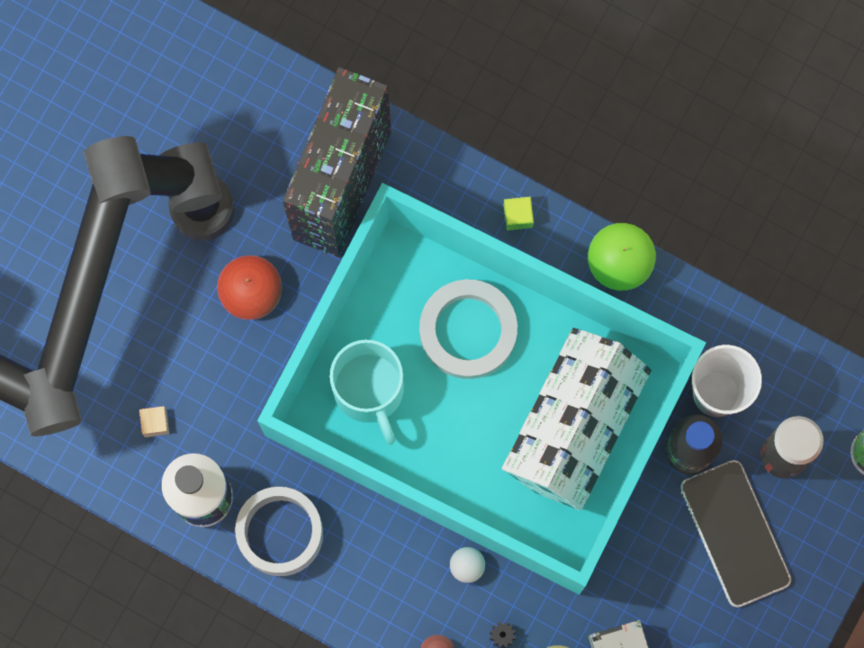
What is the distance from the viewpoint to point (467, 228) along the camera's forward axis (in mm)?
2841

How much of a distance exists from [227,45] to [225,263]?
0.261 metres

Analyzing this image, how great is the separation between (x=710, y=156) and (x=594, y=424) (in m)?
0.982

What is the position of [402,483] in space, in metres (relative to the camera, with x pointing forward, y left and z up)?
(2.790, 0.032, -0.174)

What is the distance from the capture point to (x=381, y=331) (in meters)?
2.940

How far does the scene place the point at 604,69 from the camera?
3.748m

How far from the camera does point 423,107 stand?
3739 millimetres

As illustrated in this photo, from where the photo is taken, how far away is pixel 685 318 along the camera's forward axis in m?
2.944

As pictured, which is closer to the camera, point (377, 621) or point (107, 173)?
point (107, 173)

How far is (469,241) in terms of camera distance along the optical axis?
286.3 cm

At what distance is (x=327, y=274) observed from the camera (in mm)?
2955

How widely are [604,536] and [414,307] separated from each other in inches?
14.36

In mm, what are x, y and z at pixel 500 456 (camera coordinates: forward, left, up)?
(2913, -78, -151)

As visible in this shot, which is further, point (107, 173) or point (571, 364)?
point (571, 364)

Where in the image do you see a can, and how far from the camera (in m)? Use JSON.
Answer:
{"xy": [791, 447], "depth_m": 2.782}

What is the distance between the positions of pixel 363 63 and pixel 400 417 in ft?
3.166

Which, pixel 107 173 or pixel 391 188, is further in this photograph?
pixel 391 188

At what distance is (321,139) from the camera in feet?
9.114
